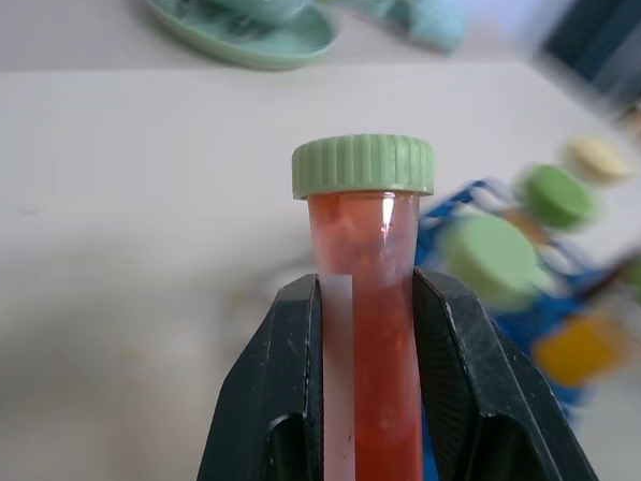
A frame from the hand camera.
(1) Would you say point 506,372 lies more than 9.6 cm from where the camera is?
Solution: No
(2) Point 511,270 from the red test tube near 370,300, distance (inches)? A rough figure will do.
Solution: 3 in
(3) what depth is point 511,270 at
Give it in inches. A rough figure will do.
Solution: 6 in
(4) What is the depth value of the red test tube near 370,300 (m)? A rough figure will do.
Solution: 0.09 m
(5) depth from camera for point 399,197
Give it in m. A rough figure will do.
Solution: 0.09 m
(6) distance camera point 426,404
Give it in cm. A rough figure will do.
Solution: 8 cm
